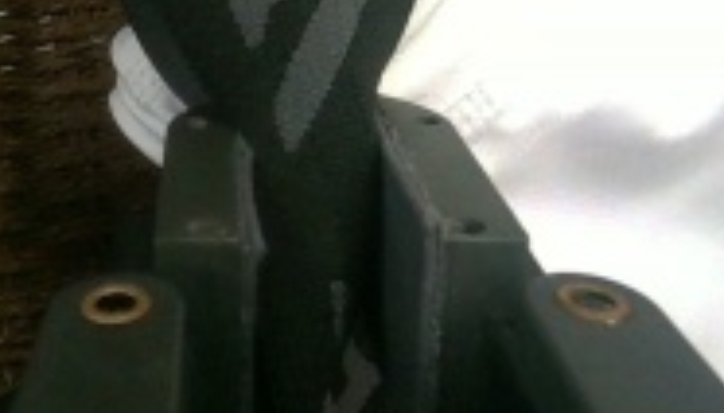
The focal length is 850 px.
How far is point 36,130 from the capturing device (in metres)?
0.227

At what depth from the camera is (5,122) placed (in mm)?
227

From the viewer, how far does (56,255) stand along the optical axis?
21.0 cm

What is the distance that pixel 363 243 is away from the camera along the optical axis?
0.091 m

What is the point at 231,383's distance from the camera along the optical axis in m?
0.072

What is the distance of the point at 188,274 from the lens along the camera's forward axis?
7.2cm

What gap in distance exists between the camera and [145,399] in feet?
0.186
